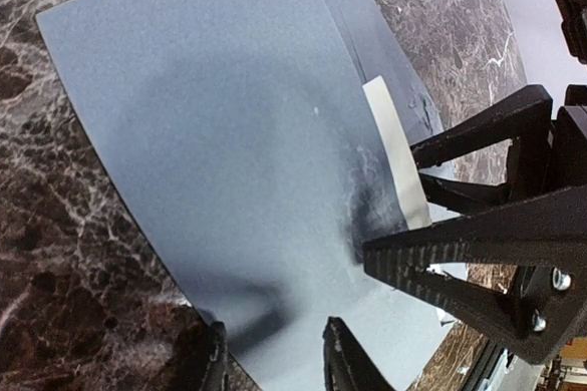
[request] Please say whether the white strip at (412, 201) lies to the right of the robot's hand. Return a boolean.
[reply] True
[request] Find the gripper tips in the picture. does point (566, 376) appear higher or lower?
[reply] Lower.
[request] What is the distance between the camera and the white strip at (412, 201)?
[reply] Around 5.7 inches.
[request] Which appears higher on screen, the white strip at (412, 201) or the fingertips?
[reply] The white strip at (412, 201).
